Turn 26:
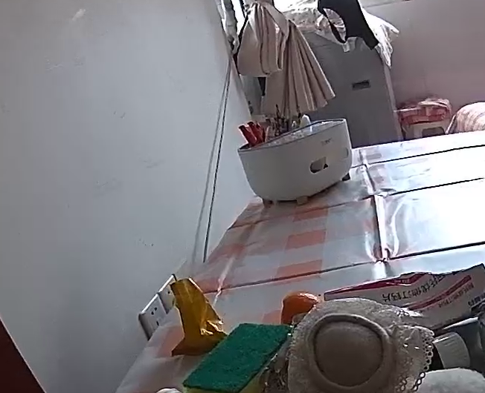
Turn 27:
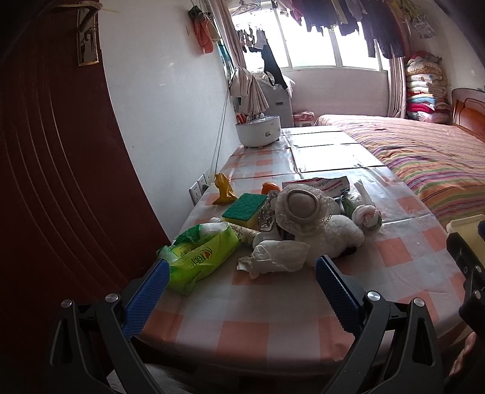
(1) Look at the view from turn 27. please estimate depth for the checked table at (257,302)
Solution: 0.21 m
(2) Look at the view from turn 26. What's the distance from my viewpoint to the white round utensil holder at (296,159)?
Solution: 0.78 m
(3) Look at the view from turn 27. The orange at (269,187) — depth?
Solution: 0.39 m
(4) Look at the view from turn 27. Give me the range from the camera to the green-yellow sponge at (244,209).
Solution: 0.35 m
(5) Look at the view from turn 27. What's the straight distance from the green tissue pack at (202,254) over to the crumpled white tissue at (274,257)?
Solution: 0.10 m
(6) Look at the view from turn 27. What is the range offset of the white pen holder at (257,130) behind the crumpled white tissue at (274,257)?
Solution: 0.50 m
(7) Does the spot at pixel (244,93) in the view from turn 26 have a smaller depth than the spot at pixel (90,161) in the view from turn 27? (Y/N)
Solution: N
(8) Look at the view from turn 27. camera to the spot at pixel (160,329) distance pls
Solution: 0.19 m
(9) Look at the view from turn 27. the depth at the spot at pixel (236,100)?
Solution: 1.73 m
